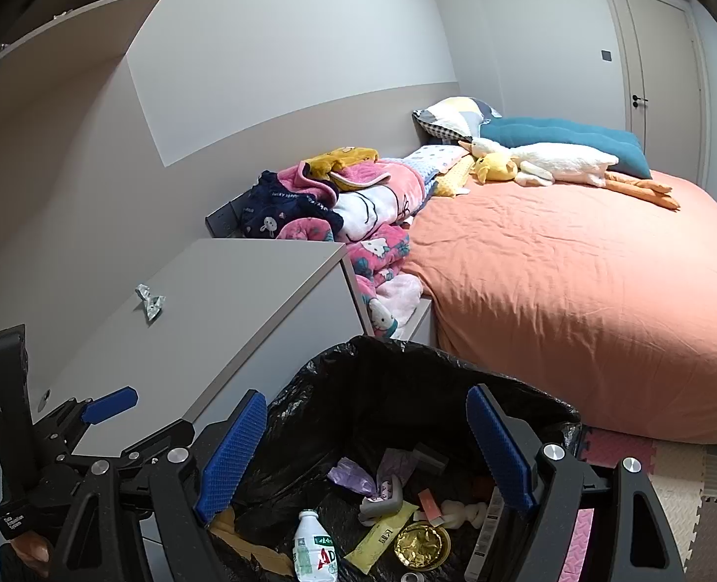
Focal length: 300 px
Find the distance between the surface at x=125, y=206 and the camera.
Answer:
about 537mm
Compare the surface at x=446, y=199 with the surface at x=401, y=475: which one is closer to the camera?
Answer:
the surface at x=401, y=475
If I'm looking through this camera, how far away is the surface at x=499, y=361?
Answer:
about 740mm
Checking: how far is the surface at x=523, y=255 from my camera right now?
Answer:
about 784mm
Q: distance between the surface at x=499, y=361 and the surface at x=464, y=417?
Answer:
about 462mm
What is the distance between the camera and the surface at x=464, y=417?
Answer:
about 348mm
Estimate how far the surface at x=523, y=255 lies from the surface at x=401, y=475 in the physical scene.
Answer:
about 680mm
